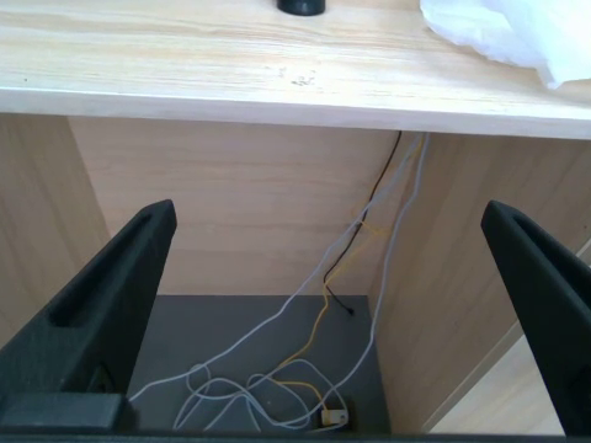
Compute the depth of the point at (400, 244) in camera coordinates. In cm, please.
About 101.9 cm from the camera.

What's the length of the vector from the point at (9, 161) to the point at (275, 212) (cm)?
Approximately 55.5 cm.

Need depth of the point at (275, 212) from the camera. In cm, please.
103.8 cm or so.

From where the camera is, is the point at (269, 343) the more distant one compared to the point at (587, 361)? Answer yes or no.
yes

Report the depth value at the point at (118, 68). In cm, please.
Somewhere near 28.6 cm.

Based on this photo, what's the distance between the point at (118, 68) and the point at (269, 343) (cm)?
That's roughly 100.3 cm.

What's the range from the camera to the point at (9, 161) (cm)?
The camera is 66.0 cm from the point at (9, 161).

